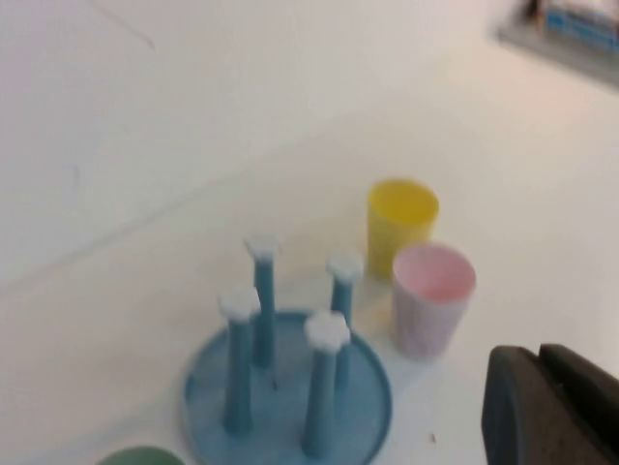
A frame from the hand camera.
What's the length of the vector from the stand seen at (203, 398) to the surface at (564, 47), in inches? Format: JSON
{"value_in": 40.3}

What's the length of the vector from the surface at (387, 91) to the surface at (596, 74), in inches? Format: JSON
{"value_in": 16.0}

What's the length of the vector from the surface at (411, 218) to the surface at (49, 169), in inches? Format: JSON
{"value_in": 15.3}

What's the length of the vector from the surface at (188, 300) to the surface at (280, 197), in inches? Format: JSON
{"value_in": 8.3}

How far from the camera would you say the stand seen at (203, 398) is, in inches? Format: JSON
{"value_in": 20.9}

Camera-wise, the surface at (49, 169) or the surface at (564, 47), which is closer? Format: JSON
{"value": "surface at (49, 169)"}

